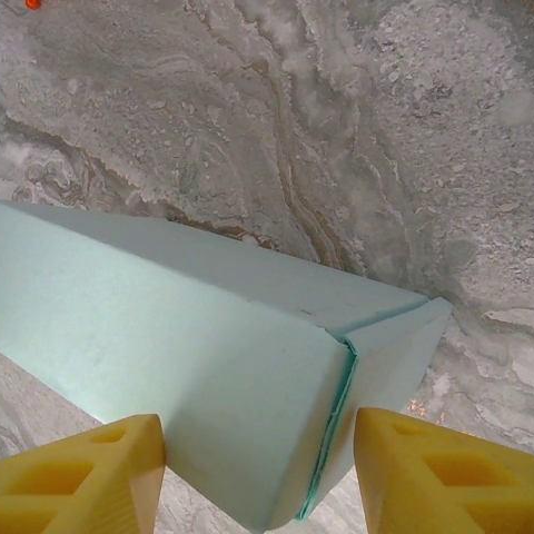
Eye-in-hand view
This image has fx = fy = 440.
What translation, sideways and vertical only, points the jaws at the paper box at pixel <154, 345>?
[A] left: 25 millimetres; up: 11 millimetres
[B] right: 25 millimetres; up: 11 millimetres
[A]
The paper box at pixel <154, 345>: how far in front of the fingers, along the direction the hand points (millimeters)?
16 millimetres
